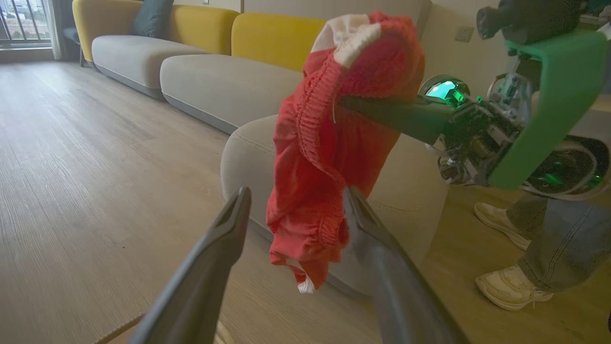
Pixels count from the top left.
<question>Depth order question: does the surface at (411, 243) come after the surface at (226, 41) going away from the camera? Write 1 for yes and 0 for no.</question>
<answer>0</answer>
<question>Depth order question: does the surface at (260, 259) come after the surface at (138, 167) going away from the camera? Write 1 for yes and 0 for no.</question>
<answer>0</answer>
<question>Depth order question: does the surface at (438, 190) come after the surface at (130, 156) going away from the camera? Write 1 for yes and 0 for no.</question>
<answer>0</answer>
